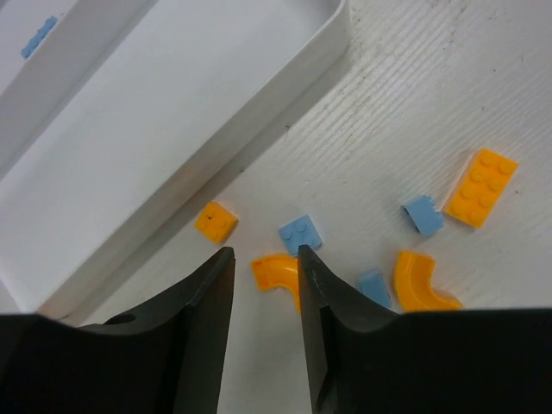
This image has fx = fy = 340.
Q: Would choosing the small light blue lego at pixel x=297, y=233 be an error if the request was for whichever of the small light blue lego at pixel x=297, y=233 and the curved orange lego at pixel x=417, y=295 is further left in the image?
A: no
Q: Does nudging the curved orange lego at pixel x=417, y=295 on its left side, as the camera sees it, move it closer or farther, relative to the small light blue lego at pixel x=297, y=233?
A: farther
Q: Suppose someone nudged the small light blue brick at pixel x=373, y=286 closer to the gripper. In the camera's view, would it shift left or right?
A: left
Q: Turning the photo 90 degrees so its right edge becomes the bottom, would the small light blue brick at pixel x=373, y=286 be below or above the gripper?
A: below
